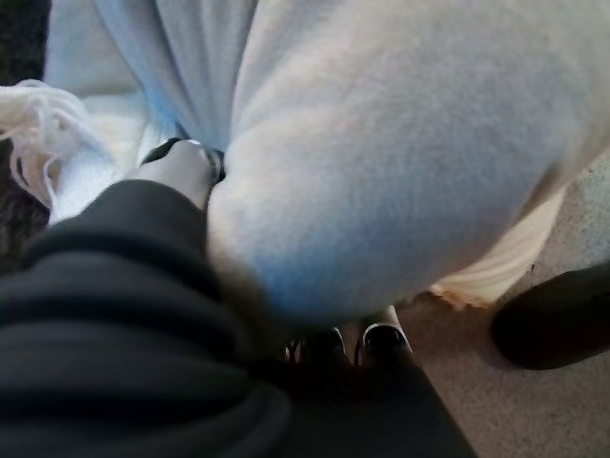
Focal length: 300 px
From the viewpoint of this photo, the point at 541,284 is 0.274 meters away.
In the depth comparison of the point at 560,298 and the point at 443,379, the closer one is the point at 560,298.
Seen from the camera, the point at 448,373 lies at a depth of 0.296 meters.
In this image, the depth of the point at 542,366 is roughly 0.270 meters.
